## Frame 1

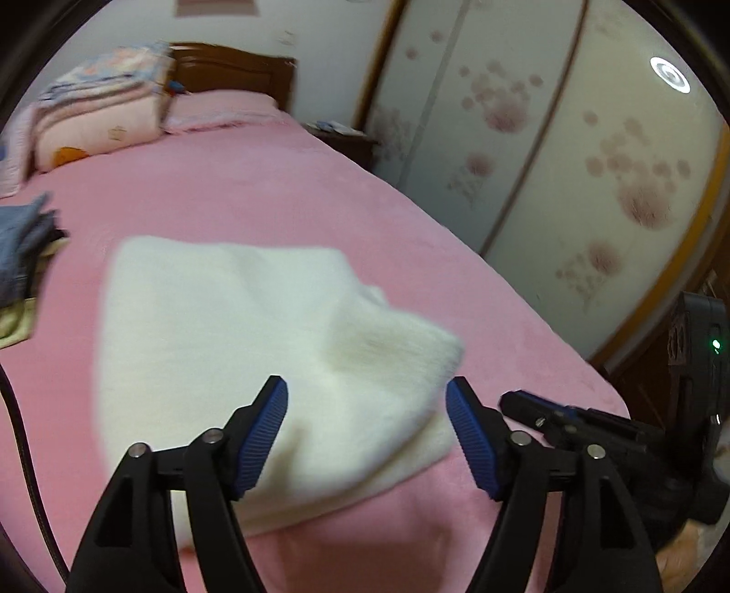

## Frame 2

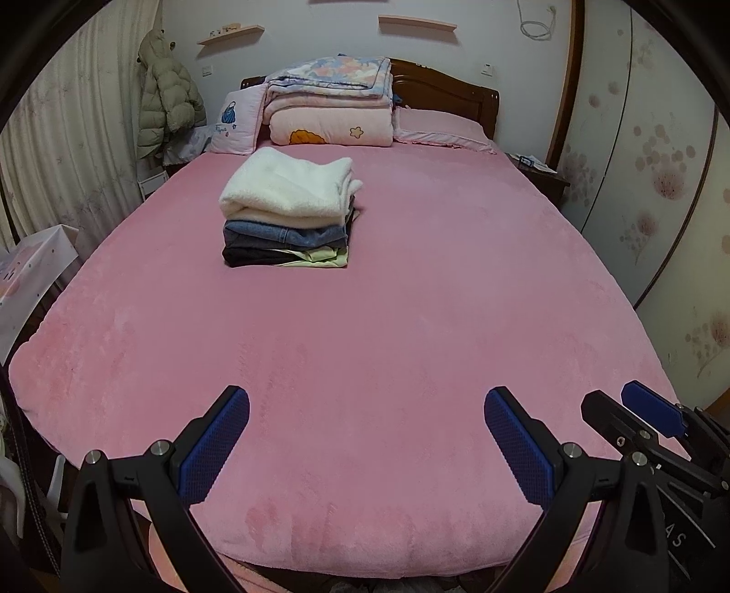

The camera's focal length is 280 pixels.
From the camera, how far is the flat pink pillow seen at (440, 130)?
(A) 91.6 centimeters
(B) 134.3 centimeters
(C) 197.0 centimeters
(B)
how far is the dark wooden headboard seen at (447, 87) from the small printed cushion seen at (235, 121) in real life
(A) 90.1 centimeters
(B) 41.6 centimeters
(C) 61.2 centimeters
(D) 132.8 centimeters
(D)
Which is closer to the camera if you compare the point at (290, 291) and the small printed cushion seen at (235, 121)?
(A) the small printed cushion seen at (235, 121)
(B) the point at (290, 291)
(B)
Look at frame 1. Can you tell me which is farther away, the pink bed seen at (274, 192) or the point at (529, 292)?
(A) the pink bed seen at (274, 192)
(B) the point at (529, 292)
(B)
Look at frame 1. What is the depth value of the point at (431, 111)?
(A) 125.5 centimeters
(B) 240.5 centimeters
(A)
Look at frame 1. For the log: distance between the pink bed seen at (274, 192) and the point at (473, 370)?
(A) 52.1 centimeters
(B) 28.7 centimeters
(A)
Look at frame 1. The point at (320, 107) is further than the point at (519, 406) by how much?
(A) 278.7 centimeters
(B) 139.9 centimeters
(B)
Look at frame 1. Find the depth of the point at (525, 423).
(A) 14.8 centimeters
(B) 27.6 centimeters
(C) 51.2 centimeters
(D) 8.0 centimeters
(A)
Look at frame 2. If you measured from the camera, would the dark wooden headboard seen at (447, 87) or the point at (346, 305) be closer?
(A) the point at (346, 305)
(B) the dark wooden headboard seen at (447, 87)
(A)
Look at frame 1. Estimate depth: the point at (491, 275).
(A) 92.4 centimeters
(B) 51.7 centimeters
(B)
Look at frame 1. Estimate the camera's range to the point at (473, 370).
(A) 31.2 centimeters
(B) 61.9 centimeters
(A)
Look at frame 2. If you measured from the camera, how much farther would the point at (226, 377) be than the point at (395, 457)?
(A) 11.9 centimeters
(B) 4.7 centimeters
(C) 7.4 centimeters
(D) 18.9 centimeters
(C)
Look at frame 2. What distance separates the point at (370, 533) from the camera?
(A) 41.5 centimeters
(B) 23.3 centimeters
(B)
